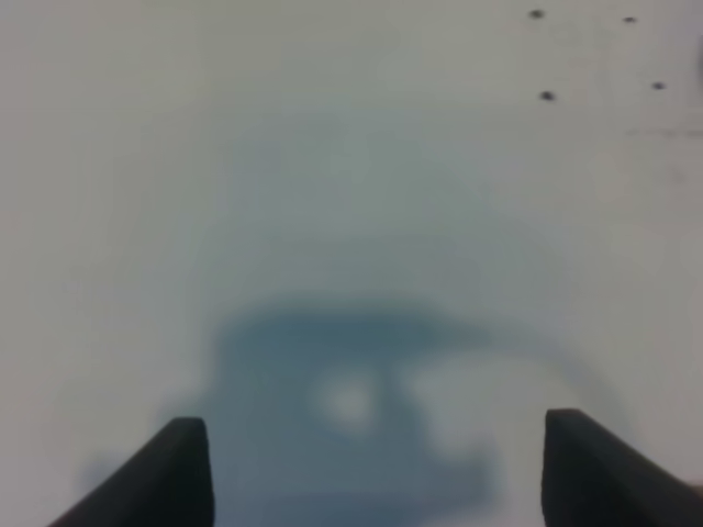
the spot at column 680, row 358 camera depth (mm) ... 329
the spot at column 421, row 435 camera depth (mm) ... 312
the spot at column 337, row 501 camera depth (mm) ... 300
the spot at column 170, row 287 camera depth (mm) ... 332
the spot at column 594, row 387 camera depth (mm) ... 323
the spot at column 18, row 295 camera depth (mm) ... 332
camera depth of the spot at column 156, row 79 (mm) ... 378
